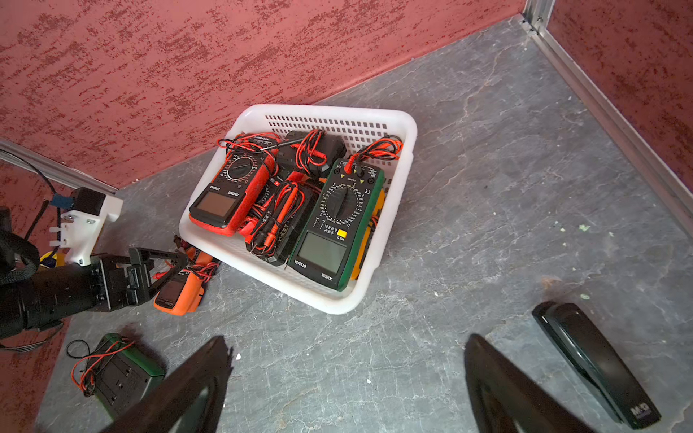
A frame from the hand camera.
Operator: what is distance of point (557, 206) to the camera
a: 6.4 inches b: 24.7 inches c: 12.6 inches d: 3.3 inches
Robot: c
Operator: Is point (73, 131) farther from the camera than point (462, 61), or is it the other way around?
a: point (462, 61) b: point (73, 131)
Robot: b
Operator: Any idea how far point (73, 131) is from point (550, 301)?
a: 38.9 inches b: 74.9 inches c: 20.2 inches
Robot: a
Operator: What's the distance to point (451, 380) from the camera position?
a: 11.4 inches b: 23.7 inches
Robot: a
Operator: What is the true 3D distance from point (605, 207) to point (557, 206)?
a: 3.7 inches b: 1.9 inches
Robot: b
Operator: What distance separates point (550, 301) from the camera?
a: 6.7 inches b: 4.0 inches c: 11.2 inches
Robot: c
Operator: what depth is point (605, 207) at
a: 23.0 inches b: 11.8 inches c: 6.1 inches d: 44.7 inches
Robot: b
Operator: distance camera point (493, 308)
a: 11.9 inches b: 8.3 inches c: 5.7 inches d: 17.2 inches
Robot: a
